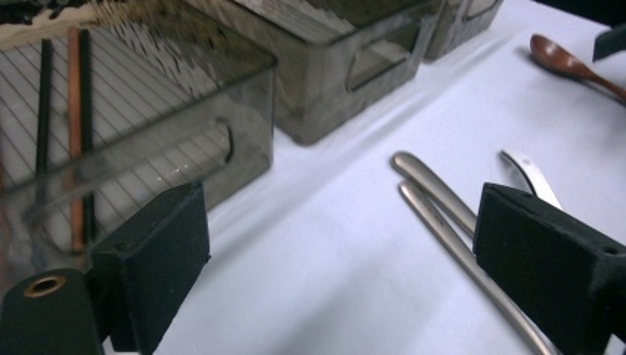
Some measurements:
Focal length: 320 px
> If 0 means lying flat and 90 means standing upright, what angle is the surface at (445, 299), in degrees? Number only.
0
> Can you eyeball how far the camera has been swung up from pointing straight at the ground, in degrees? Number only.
40
